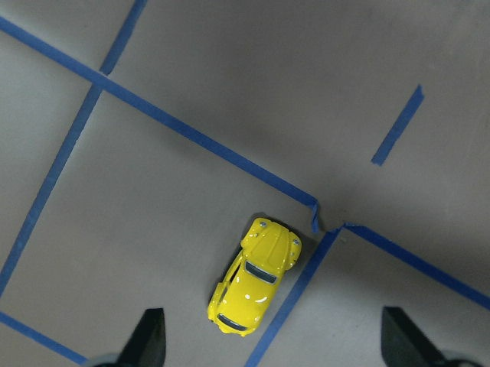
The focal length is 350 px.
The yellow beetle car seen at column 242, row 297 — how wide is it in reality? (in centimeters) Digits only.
4
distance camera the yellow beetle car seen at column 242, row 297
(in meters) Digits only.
0.29
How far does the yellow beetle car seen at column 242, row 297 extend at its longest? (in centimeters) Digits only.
11
